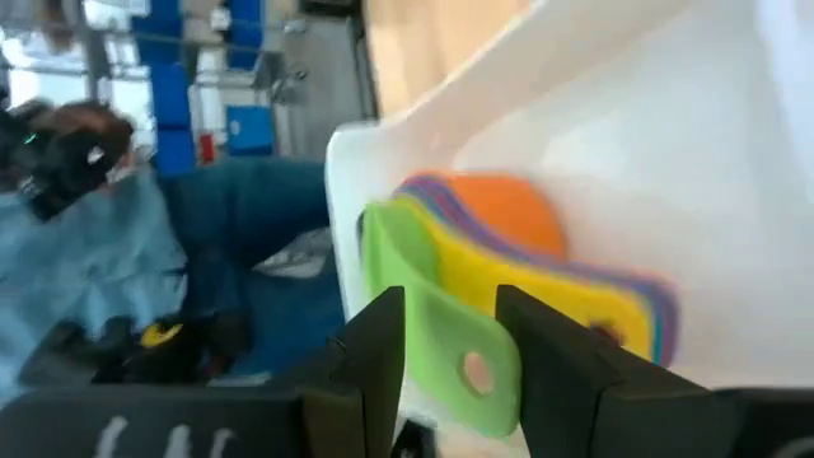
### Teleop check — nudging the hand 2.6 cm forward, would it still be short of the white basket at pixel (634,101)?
yes

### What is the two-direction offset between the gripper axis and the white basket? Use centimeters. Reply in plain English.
The horizontal and vertical correction to target the white basket is 7.3 cm right and 4.8 cm up.

